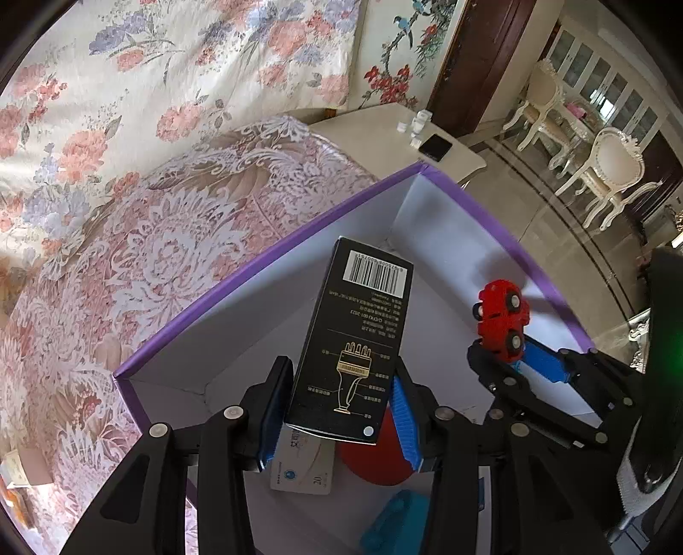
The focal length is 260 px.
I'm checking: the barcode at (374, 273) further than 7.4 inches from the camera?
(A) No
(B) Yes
A
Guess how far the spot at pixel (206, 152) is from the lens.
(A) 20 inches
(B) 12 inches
B
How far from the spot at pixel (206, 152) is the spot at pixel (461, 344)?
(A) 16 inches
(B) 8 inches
A
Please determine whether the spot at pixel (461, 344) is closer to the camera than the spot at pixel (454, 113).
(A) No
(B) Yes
B
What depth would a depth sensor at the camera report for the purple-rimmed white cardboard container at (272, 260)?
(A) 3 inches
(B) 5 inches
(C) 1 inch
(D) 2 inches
B
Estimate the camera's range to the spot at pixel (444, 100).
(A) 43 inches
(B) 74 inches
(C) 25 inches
A
